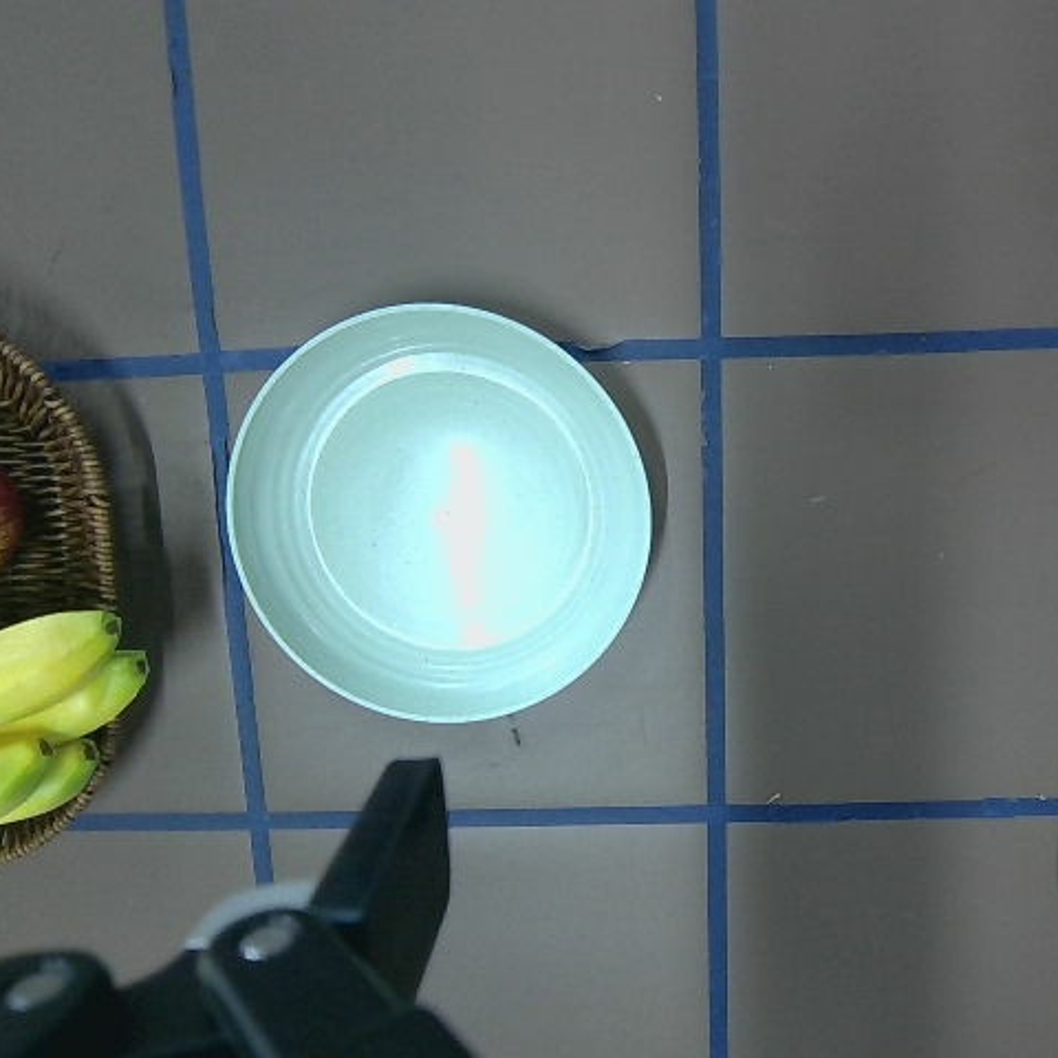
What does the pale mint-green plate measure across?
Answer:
about 19.6 centimeters
